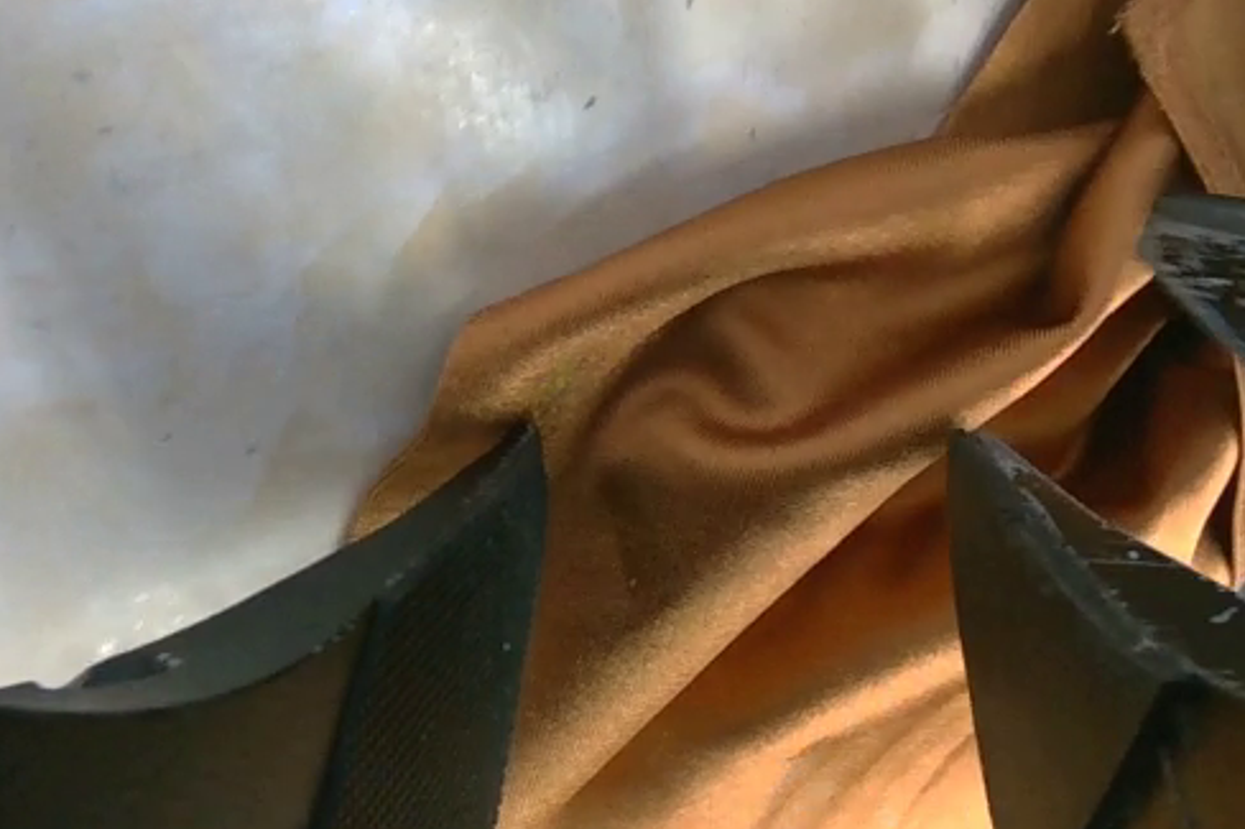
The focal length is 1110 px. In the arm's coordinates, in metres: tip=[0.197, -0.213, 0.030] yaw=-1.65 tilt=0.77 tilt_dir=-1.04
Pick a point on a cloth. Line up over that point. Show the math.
Cloth: at (909, 297)
Going straight down, the gripper lands at: (710, 436)
Error right in the picture ≈ 0.036 m
Error up in the picture ≈ 0.012 m
Picture right, in the arm's axes = (cos(yaw), sin(yaw)) = (cos(-1.65), sin(-1.65)) = (-0.079, -0.997)
Picture up, in the arm's axes = (-sin(yaw), cos(yaw)) = (0.997, -0.079)
Move = error right × picture right + error up × picture up = 0.036 × (-0.079, -0.997) + 0.012 × (0.997, -0.079) = (0.009, -0.037) m
New position = tip + move = (0.197, -0.213) + (0.009, -0.037) = (0.206, -0.250) m
Distance to move = √(0.009² + (-0.037)²) = 0.038 m
Lined up before moving (within 0.02 m)? 0.038 ≥ 0.02, so no
